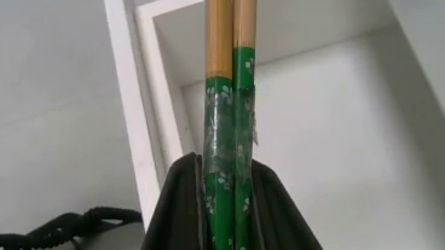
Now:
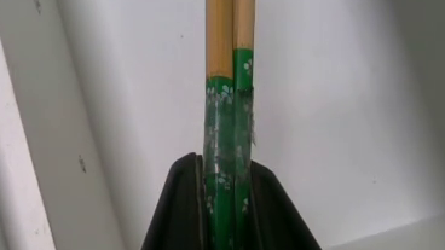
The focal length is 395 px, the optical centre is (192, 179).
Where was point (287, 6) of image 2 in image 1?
[339, 126]
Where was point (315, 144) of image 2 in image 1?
[359, 214]
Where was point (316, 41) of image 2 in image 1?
[358, 148]
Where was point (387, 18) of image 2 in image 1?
[407, 133]
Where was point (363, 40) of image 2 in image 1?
[391, 147]
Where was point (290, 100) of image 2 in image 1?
[342, 185]
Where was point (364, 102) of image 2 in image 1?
[393, 187]
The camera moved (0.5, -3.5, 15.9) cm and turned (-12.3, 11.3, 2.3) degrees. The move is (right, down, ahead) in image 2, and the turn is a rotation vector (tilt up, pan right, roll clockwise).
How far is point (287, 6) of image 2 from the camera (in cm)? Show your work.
In image 1: (339, 126)
Lens distortion: small
With the camera's turn undone = (339, 126) rotated by (12.3, -11.3, -2.3) degrees = (257, 36)
Disparity in x = 257 - 287 = -30 px
Pixels from centre = 257 - 192 = 65 px
Depth = (focal length * move right - pixels from centre * move ahead) / disparity = (395 * 0.5 - 65 * 15.9) / (-30) = (197.5 - 1033.5) / (-30) = -836 / (-30) = 27.9 cm
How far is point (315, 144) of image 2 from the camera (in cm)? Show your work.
In image 1: (359, 214)
Lens distortion: small
With the camera's turn undone = (359, 214) rotated by (12.3, -11.3, -2.3) degrees = (273, 124)
Disparity in x = 273 - 315 = -42 px
Pixels from centre = 273 - 192 = 81 px
Depth = (focal length * move right - pixels from centre * move ahead) / disparity = (395 * 0.5 - 81 * 15.9) / (-42) = (197.5 - 1287.9) / (-42) = -1090.4 / (-42) = 26.0 cm
